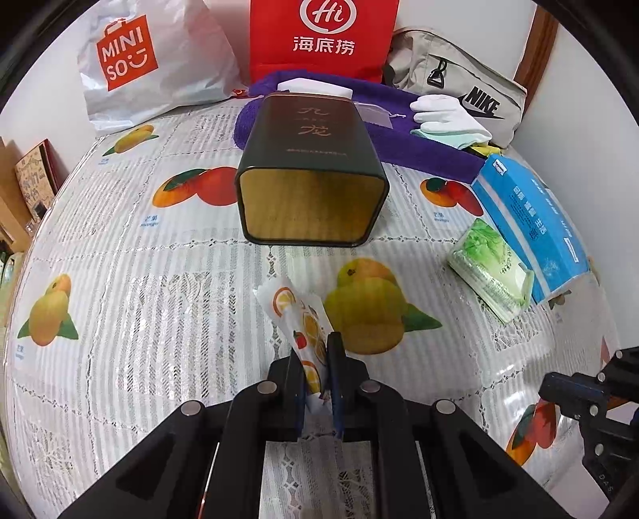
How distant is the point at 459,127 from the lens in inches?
8.85

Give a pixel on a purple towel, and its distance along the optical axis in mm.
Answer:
[419,147], 208 mm

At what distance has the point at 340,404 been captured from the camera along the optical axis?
0.242ft

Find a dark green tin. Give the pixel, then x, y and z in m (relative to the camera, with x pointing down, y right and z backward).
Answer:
[315,175], at (-0.049, 0.000, -0.112)

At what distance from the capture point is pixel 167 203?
6.60 inches

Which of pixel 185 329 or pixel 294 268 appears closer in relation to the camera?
pixel 185 329

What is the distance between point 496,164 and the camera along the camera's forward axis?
0.186 metres

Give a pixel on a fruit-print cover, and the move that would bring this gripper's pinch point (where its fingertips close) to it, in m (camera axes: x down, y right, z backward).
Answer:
(159, 300), offset (-0.021, -0.095, 0.002)

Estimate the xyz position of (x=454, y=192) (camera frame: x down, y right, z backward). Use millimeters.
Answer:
(-92, 150, -223)

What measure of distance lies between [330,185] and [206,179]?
0.128m

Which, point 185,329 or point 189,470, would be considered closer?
point 189,470

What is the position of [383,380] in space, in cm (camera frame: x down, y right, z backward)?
(5.6, 3.7, -12.2)

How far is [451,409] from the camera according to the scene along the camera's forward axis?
0.062 metres

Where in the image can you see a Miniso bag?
(151, 67)

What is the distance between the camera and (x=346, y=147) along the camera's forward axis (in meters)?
0.121

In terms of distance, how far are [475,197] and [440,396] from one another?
0.740 ft

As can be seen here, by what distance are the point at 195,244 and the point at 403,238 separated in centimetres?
15.0

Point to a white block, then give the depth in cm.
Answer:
[315,88], 22.6 cm

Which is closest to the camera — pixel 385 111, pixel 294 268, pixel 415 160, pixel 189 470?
pixel 189 470

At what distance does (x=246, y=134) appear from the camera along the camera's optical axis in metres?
0.197

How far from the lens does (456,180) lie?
0.774 ft

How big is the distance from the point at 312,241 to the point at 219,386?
0.343 ft
